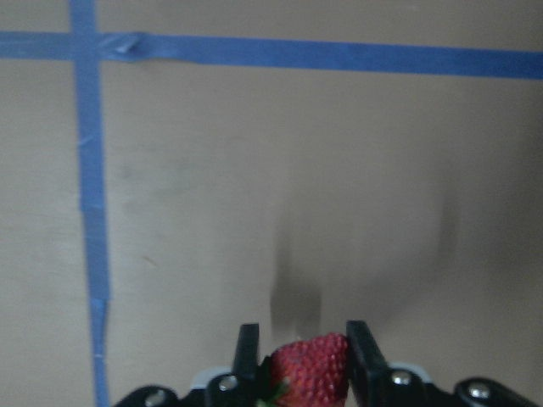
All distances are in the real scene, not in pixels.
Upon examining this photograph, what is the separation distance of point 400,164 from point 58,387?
0.587 ft

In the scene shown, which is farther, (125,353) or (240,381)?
(125,353)

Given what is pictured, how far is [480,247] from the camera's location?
6.31 inches

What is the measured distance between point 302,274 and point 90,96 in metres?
0.110

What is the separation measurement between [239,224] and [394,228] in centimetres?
6.3

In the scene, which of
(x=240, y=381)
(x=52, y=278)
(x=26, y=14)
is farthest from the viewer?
(x=52, y=278)

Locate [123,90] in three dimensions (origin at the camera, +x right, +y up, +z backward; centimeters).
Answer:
(-5.7, 4.4, -15.1)

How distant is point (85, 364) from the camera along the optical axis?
0.175 m

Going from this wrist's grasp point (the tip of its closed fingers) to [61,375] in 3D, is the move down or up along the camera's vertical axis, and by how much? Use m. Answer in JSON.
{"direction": "down", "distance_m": 0.019}

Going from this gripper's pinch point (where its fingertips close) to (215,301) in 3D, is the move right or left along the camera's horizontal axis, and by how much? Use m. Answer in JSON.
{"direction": "left", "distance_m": 0.037}

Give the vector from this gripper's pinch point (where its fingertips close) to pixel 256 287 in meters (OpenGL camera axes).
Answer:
(-0.019, 0.023, -0.006)

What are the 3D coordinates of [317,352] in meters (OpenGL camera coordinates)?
(0.015, -0.049, -0.131)

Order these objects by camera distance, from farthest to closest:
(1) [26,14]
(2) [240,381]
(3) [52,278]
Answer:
(3) [52,278] → (1) [26,14] → (2) [240,381]

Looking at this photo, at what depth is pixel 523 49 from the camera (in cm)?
14.5

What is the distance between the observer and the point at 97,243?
0.537 feet

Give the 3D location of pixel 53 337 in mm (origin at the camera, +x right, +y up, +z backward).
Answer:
(-96, -59, -173)

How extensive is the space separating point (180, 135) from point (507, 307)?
0.153 metres

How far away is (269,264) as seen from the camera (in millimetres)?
164

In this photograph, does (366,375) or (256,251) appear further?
(256,251)

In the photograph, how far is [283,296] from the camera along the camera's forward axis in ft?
0.546

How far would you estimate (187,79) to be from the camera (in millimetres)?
150

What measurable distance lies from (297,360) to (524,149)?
0.117 m

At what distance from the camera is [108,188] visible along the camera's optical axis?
159 millimetres

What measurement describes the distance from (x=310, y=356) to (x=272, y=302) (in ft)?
0.132

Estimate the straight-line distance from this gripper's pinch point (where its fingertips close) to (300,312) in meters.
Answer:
0.014

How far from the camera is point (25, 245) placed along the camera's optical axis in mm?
165
